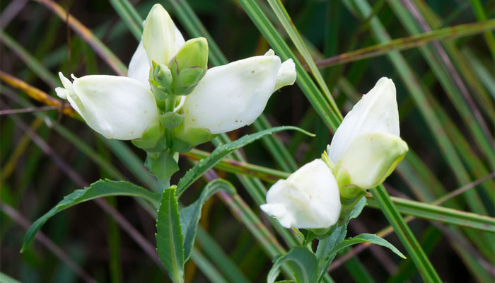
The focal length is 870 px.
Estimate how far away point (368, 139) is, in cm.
20.8
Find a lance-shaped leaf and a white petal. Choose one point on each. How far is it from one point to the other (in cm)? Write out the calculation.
Lance-shaped leaf: at (91, 194), depth ≈ 22.3 cm
White petal: at (232, 94), depth ≈ 22.3 cm
Gap in the image plane ≈ 4.4 cm
Depth gap = 22.3 - 22.3 = 0.0 cm
Straight-line distance = √(gap in the image plane² + depth gap²) = √(4.4² + 0.0²) = 4.4 cm
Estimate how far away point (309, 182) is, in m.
0.204
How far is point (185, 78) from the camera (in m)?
0.212
